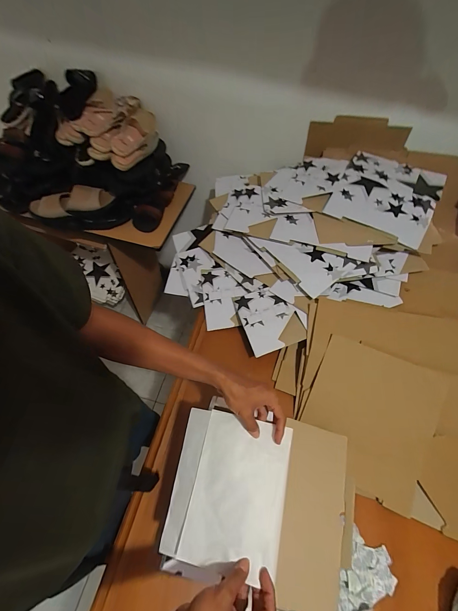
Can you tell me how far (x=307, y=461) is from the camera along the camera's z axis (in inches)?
21.75

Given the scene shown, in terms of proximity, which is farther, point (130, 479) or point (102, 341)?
point (130, 479)

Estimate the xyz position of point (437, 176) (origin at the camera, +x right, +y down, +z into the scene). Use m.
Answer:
(0.662, -0.411, 0.870)

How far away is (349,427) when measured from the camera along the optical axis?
0.636 metres

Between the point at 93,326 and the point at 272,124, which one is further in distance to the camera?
the point at 272,124

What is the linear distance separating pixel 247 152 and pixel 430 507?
1346 millimetres

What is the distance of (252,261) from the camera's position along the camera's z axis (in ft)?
2.806

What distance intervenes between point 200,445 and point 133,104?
112.8 cm

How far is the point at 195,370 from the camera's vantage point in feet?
1.470

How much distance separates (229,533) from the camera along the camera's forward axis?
0.417 metres

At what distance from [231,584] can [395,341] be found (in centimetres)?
57.4

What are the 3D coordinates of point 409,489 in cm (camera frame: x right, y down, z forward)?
(39.1, 39.8, 59.2)

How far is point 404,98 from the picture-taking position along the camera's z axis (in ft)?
3.328

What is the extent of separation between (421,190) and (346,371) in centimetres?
62.4

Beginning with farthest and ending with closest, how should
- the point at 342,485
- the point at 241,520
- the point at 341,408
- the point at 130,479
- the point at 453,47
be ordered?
the point at 453,47, the point at 341,408, the point at 342,485, the point at 130,479, the point at 241,520

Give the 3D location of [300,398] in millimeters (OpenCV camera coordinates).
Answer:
(176, 230, 678)

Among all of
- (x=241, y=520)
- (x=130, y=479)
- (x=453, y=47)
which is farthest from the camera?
(x=453, y=47)

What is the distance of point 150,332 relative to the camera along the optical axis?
17.46 inches

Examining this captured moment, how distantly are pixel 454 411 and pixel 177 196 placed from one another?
3.838 feet

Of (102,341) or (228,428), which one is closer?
(102,341)

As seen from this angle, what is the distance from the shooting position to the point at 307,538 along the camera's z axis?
49.0cm

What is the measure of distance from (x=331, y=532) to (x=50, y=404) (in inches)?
20.61

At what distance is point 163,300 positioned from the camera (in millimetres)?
1551
